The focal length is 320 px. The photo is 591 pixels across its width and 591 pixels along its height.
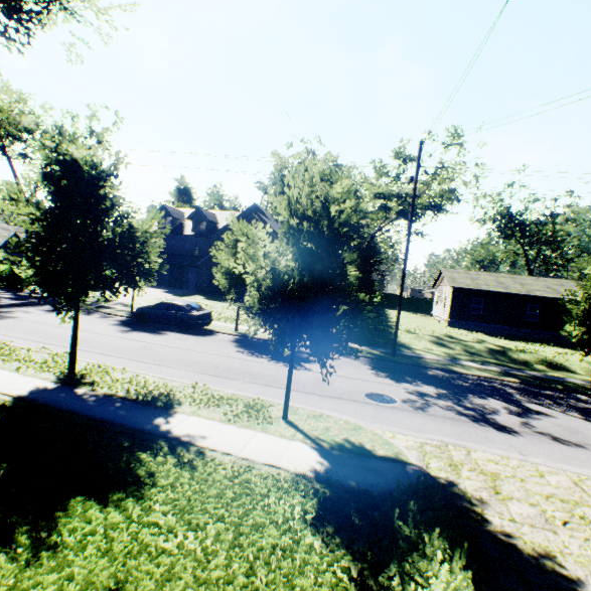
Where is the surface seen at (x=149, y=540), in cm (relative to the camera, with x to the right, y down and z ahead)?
(-179, 300, 397)

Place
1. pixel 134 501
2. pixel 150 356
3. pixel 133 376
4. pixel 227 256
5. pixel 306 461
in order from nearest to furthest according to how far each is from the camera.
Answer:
pixel 134 501, pixel 306 461, pixel 133 376, pixel 150 356, pixel 227 256

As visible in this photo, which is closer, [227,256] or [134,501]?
[134,501]

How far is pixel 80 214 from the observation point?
9203 mm

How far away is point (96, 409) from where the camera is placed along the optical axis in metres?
7.79

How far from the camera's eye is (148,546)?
13.0 ft

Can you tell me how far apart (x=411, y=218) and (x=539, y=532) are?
15079 mm

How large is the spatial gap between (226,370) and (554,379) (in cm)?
1741

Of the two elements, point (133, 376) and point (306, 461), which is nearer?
point (306, 461)

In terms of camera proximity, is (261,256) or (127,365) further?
(127,365)

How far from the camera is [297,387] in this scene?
37.5 feet

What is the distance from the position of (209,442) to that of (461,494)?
16.7ft

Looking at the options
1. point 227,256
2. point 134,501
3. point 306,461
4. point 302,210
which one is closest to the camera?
point 134,501

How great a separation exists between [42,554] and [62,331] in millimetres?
14588

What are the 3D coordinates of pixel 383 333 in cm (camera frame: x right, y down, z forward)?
(677, 296, 2491)

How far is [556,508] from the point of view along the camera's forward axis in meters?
6.03

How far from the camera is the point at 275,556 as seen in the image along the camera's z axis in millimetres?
4028

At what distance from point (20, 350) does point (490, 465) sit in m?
15.0

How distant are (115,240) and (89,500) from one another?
7.73 metres

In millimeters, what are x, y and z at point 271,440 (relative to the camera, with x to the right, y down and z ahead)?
(-546, 3262, 7268)

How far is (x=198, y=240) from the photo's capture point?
134 ft

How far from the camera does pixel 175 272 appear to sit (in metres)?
41.6

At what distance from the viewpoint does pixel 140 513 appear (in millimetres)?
4465
